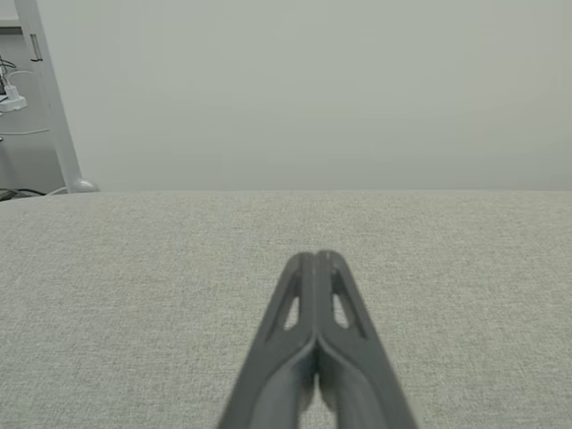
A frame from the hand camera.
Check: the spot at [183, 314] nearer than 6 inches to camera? nope
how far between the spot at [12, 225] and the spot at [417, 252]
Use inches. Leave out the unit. 13.7
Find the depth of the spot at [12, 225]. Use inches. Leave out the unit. 16.7
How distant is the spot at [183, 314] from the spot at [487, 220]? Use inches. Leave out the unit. 10.4
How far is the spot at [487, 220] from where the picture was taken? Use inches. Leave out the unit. 16.0
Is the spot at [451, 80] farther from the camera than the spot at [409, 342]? yep
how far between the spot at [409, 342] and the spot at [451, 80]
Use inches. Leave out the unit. 17.6
